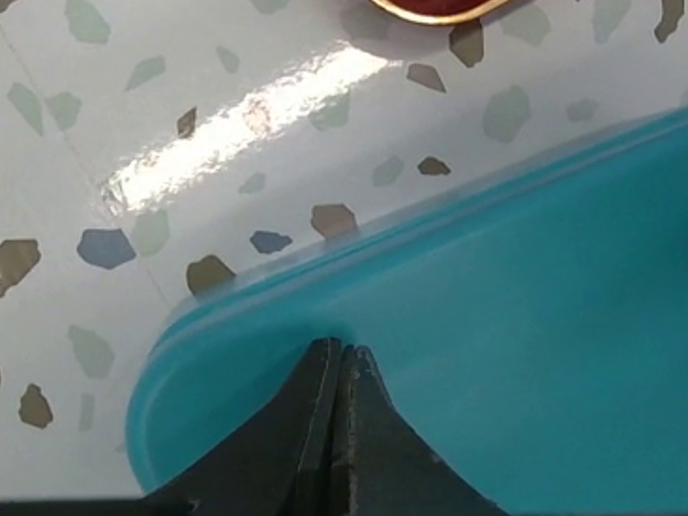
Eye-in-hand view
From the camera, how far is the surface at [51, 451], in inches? 8.4 in
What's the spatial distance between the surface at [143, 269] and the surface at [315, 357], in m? 0.100 m
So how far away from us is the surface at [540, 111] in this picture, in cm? 23.4 cm
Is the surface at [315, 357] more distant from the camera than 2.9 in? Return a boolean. True
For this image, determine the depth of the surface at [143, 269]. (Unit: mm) 215 mm
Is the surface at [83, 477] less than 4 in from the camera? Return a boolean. False
